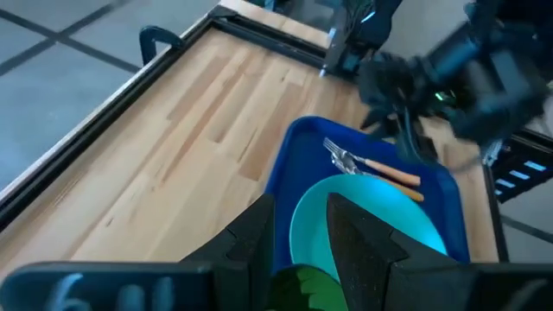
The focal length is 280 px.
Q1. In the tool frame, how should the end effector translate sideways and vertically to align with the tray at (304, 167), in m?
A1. Right by 0.037 m, then down by 0.140 m.

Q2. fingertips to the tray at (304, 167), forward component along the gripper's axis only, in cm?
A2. About 39.2 cm.

